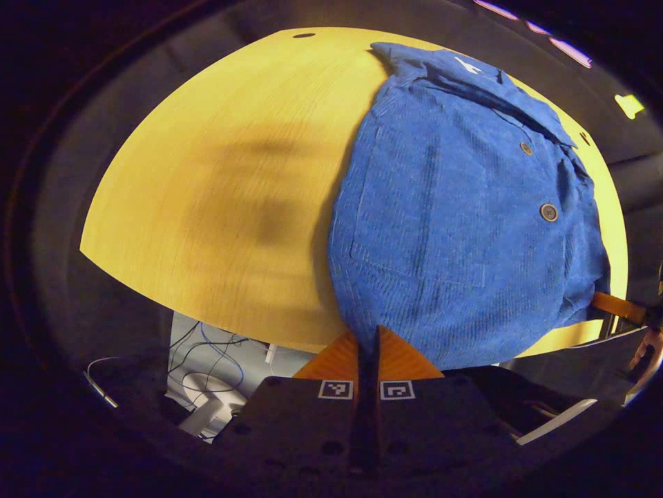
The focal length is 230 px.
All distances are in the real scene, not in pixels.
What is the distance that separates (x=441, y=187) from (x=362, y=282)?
118 millimetres

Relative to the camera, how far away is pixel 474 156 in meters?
0.18

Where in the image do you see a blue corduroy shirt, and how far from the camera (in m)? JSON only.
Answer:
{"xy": [457, 221], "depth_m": 0.163}

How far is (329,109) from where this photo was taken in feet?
0.66

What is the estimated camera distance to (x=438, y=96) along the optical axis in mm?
199

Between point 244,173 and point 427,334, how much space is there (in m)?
0.22

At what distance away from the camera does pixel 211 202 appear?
0.18 metres

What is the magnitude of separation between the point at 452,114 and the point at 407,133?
3.31 inches

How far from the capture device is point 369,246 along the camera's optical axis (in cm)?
15.7

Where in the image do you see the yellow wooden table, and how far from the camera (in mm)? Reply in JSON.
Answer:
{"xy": [215, 207], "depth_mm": 178}

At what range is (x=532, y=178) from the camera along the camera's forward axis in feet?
0.54

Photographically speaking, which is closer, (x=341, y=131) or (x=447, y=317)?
(x=447, y=317)

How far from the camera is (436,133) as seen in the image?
0.623 ft

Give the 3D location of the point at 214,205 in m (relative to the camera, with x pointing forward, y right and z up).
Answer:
(0.178, -0.108, 0.044)

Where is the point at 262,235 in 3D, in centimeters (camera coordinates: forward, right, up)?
(17.1, -5.6, 1.2)

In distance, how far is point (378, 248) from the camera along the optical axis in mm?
157

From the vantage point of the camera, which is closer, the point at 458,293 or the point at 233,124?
the point at 458,293

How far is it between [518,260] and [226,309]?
0.865ft
